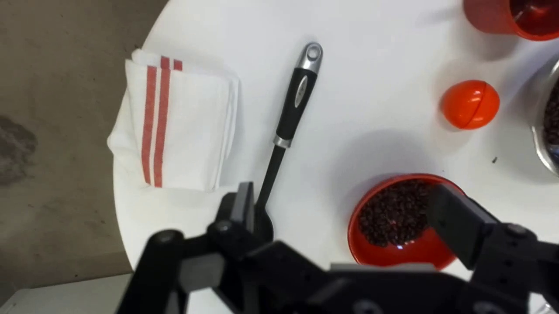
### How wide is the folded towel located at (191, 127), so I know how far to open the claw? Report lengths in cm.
14.9 cm.

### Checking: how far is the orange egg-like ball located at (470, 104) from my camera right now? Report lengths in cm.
36.4 cm.

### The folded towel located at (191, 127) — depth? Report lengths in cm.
36.6 cm.

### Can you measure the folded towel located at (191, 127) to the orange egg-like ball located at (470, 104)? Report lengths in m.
0.318 m.

